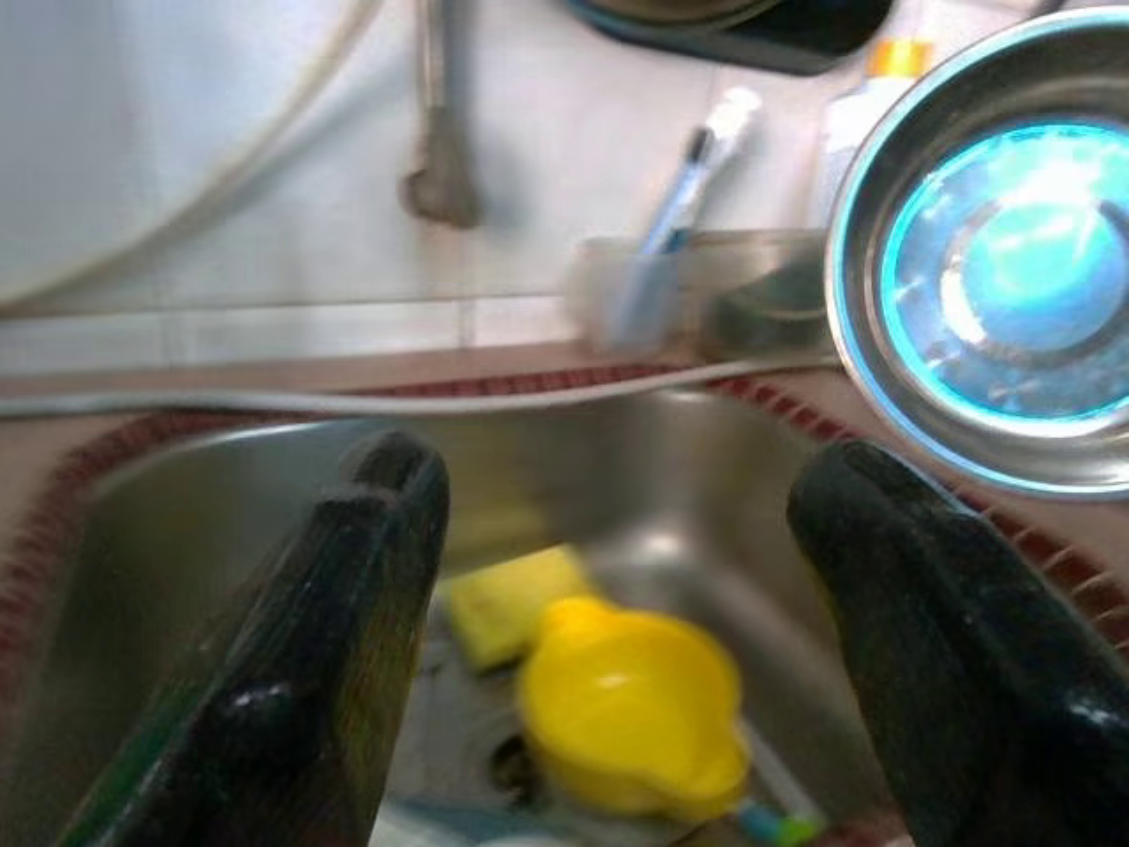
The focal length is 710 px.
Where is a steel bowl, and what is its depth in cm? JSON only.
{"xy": [978, 263], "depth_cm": 23.9}
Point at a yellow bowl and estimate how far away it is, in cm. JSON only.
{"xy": [628, 696], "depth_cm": 38.2}
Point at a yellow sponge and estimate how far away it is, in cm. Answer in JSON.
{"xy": [496, 604], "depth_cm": 46.3}
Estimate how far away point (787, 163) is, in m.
0.586
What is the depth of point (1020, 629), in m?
0.062
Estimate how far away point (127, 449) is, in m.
0.355
